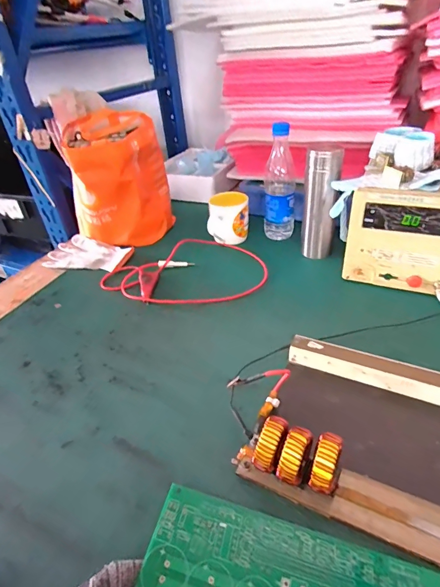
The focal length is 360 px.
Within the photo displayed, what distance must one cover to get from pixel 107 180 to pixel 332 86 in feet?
1.708

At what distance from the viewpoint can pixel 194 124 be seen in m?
1.213

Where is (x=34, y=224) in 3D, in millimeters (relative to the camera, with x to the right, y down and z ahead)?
(-521, -193, 1009)

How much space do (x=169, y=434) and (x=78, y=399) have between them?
0.138m

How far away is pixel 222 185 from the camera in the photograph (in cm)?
93.2

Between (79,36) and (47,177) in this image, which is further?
(79,36)

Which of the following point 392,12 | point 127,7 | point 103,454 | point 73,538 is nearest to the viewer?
point 73,538

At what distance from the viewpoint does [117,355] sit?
1.740 feet

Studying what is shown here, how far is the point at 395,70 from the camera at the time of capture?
69.9 cm

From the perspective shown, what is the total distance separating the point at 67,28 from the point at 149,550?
3.470ft

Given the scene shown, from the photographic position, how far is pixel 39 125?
74.6 centimetres

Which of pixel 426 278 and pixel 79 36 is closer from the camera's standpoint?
pixel 426 278

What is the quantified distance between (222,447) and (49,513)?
18.6cm

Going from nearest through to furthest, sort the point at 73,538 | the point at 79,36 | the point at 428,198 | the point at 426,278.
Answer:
1. the point at 73,538
2. the point at 428,198
3. the point at 426,278
4. the point at 79,36

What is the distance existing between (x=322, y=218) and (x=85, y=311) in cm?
45.9

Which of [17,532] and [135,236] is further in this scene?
[135,236]

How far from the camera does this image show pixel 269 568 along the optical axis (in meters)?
0.287

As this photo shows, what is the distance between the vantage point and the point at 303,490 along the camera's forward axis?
0.352m

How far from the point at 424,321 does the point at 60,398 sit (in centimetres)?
52.7

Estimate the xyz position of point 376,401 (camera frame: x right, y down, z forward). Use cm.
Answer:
(18.3, 12.7, 42.1)

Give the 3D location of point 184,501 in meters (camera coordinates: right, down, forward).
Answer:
(-0.031, 0.184, 0.318)

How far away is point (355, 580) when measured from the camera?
286mm

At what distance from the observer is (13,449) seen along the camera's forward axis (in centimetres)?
42.2
